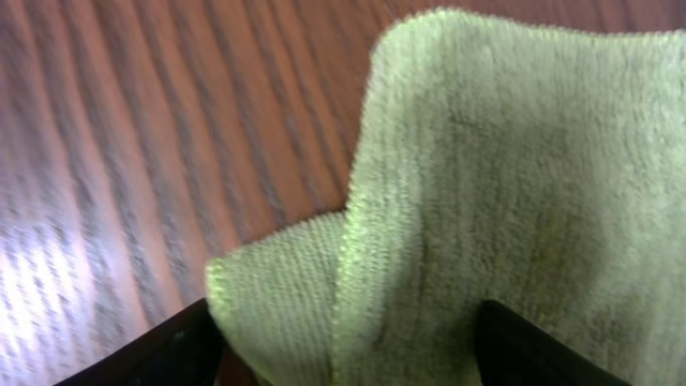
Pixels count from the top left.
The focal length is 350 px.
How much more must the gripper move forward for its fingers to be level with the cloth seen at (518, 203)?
Roughly 0.017 m ahead of the tips.

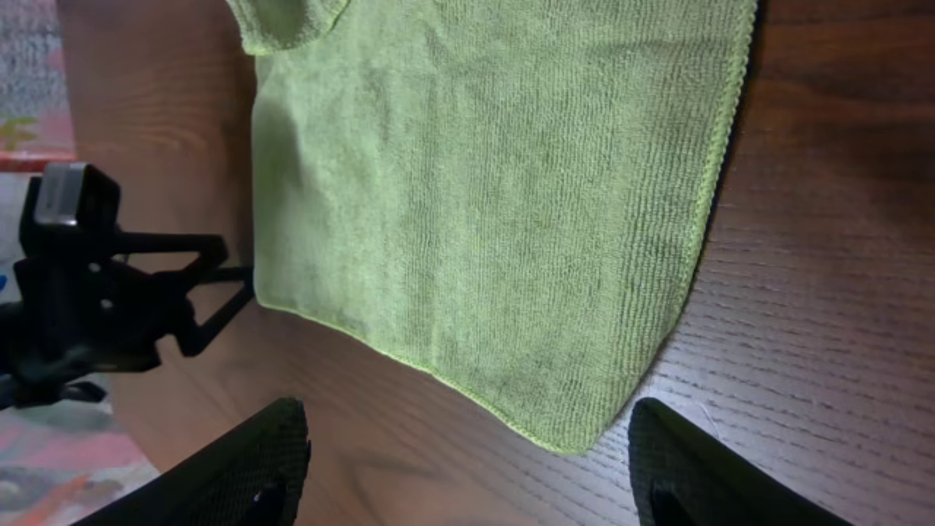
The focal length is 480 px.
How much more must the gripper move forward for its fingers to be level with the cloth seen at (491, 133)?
Roughly 0.138 m ahead of the tips.

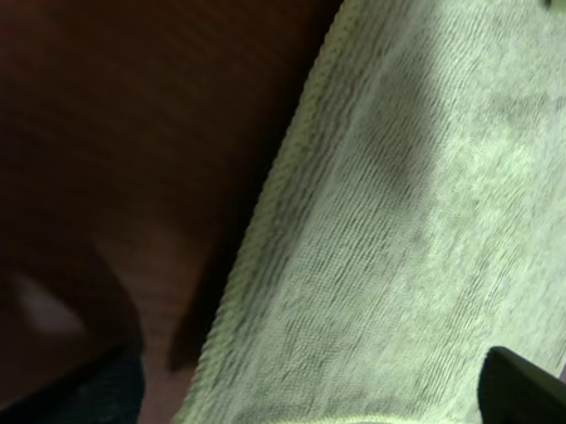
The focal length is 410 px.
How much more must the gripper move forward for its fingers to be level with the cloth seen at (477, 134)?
Roughly 0.085 m ahead of the tips.

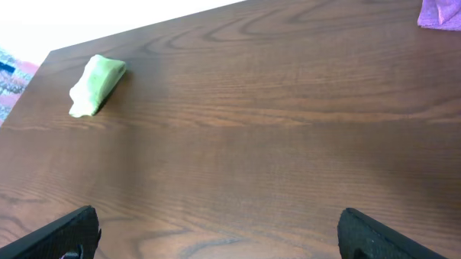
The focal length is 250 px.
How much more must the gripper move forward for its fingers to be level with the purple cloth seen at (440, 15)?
Roughly 0.313 m ahead of the tips.

